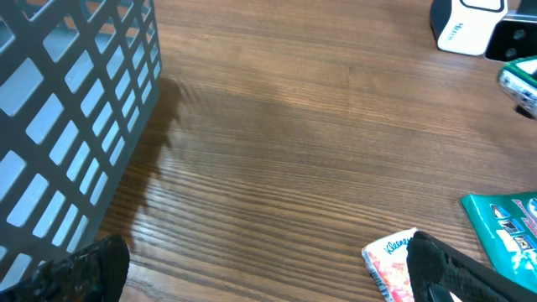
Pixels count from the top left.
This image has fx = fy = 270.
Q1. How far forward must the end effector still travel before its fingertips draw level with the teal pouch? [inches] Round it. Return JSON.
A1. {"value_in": 6}

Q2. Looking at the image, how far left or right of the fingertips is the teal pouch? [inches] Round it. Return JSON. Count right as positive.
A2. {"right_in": 10}

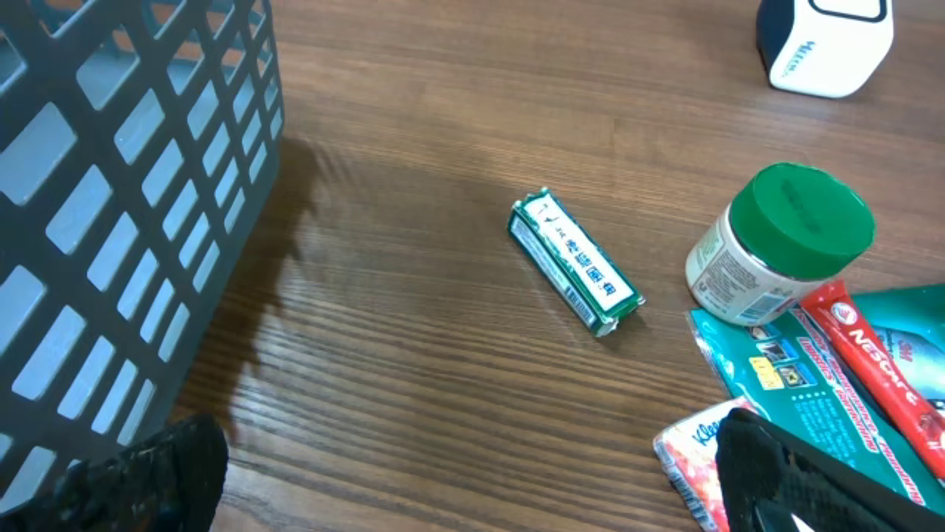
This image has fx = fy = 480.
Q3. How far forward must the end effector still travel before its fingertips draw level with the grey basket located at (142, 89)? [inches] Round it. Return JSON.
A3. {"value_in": 4}

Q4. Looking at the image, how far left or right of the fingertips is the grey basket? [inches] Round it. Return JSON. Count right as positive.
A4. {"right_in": -4}

